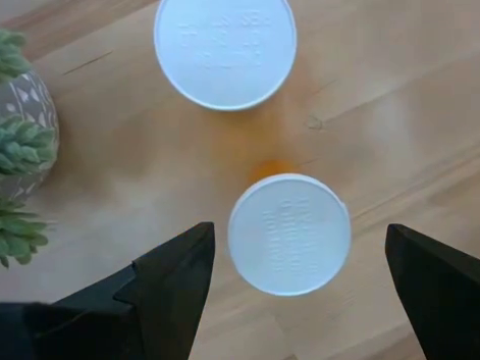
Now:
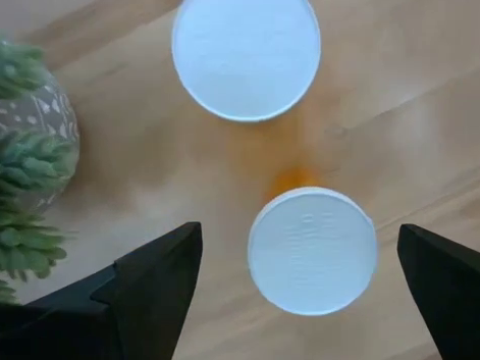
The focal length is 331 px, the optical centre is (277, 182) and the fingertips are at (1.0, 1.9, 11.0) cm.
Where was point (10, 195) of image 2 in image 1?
out of view
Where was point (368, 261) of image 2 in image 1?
[341, 245]
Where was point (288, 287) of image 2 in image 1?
[266, 267]
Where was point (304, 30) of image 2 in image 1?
[280, 24]
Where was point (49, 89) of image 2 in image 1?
[27, 78]
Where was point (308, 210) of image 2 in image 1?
[286, 195]
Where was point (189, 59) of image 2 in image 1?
[171, 51]
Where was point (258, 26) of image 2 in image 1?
[237, 20]
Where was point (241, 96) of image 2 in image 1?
[221, 85]
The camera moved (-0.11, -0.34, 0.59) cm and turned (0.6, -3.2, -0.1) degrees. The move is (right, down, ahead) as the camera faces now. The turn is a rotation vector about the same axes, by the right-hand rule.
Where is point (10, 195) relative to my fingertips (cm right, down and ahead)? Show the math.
Same point in image 1: out of view, so can't triangulate
Depth ≈ 9.3 cm
Right of the camera = (x - centre x) × depth / focal length = (10 - 277) × 9.3 / 331 = -7.5 cm
Down from the camera = (y - centre y) × depth / focal length = (195 - 182) × 9.3 / 331 = 0.4 cm
Offset = (right, down, depth) - fingertips = (-7.5, 0.4, 9.3) - (1.0, 1.9, 11.0) = (-8.5, -1.5, -1.7) cm
Between the fingers? no
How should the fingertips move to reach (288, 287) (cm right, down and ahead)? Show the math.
Same point in image 1: (266, 267)
Lens distortion: small
Corrected for the turn = (266, 267) rotated by (-0.6, 3.2, 0.1) degrees = (284, 271)
Disparity in y = 271 - 287 = -16 px
Pixels from centre = 271 - 182 = 89 px
Depth = (focal length × move down - pixels from centre × move ahead) / disparity = (331 × (-0.34) - 89 × 0.59) / (-16) = (-112.54 - 52.51) / (-16) = -165.05 / (-16) = 10.3 cm
Right of the camera = (x - centre x) × depth / focal length = (288 - 277) × 10.3 / 331 = 0.3 cm
Down from the camera = (y - centre y) × depth / focal length = (287 - 182) × 10.3 / 331 = 3.3 cm
Offset = (right, down, depth) - fingertips = (0.3, 3.3, 10.3) - (1.0, 1.9, 11.0) = (-0.7, 1.4, -0.7) cm
Between the fingers? maybe
